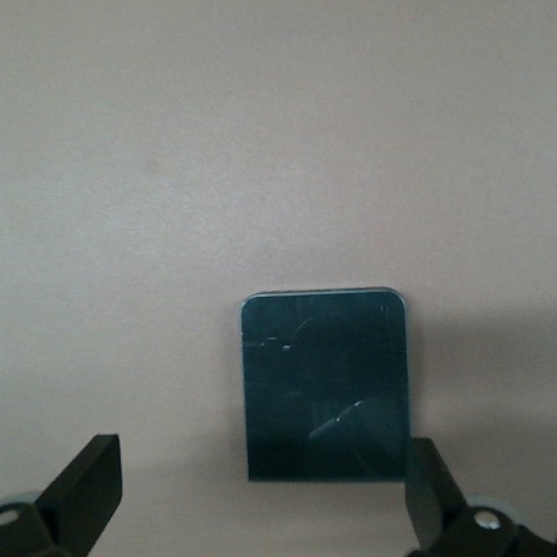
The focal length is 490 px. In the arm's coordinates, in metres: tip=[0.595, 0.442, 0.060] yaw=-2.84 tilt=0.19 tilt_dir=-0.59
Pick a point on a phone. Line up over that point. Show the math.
Phone: at (326, 365)
Spot straight below the gripper: (287, 413)
Gap right in the image ~ 0.017 m
Gap up in the image ~ 0.021 m
Image right, in the arm's axes = (cos(yaw), sin(yaw)) = (cos(-2.84), sin(-2.84)) = (-0.955, -0.297)
Image up, in the arm's axes = (-sin(yaw), cos(yaw)) = (0.297, -0.955)
Move = gap right * image right + gap up * image up = 0.017 * (-0.955, -0.297) + 0.021 * (0.297, -0.955) = (-0.010, -0.025) m
Goal = tip + move = (0.595, 0.442) + (-0.010, -0.025) = (0.585, 0.417) m
Distance to move = sqrt((-0.010)**2 + (-0.025)**2) = 0.027 m
Lined up before moving (within 0.02 m)? 0.027 >= 0.02, so no
